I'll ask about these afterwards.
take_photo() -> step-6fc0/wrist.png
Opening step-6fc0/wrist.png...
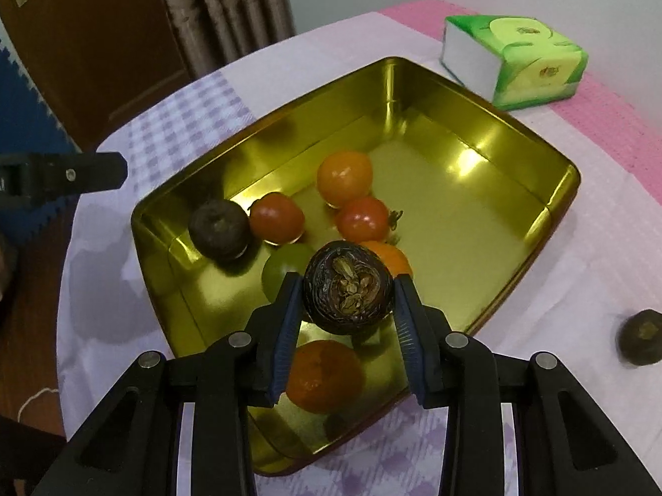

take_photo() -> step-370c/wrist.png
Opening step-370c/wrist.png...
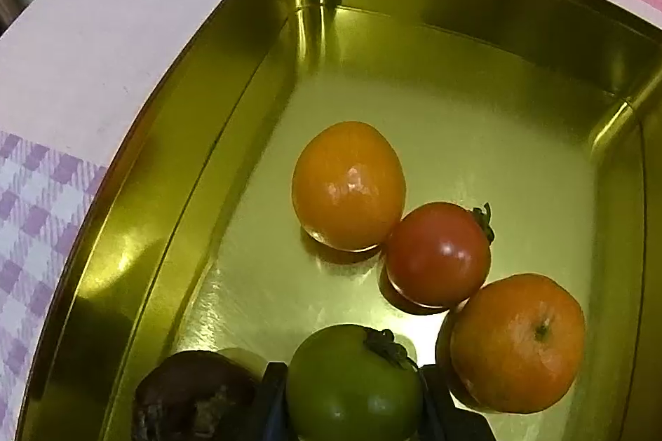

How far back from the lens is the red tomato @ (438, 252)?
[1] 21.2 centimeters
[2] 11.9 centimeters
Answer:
[2]
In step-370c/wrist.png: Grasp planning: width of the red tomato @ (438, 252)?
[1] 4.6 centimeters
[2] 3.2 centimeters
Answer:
[2]
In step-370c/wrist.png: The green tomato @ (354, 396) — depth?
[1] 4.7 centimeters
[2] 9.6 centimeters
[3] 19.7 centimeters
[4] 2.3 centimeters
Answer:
[2]
